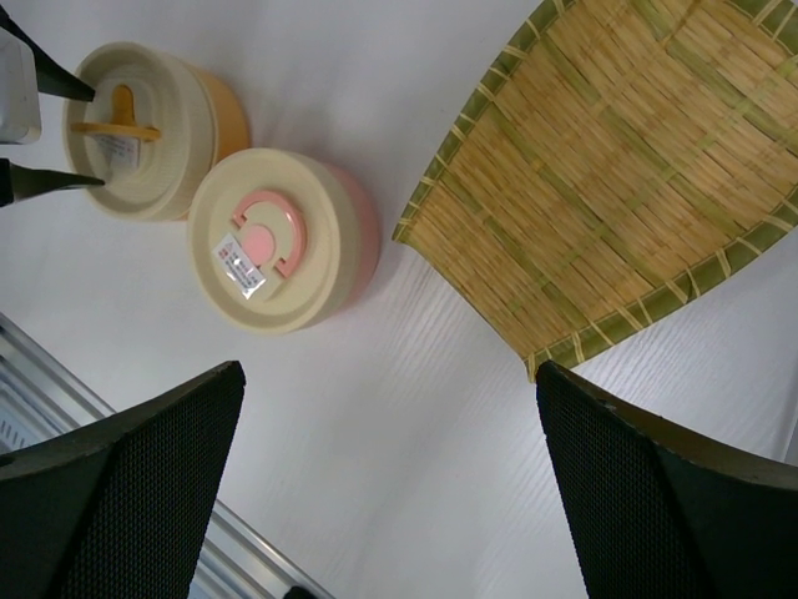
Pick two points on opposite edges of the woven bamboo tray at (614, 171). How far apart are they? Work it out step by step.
Physical size ≈ 16.6 cm
Edge pixels: (513, 40), (740, 267)
Size in pixels = sqrt((740 - 513)^2 + (267 - 40)^2) = 321 px
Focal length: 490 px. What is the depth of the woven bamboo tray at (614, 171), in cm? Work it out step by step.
Depth = focal length * physical size / size in pixels = 490 * 16.6 / 321 = 25.3 cm
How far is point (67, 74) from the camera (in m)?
0.300
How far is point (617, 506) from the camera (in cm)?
9.6
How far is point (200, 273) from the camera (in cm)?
32.1
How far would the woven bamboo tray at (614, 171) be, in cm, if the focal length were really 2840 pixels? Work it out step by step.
Depth = focal length * physical size / size in pixels = 2840 * 16.6 / 321 = 146.9 cm
